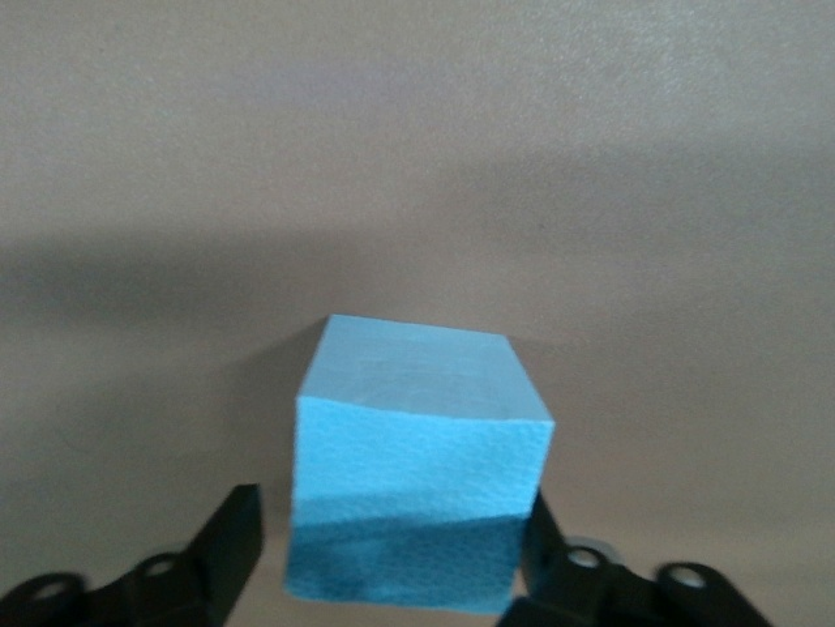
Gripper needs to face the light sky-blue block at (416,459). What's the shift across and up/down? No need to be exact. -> right 9 mm, then up 30 mm
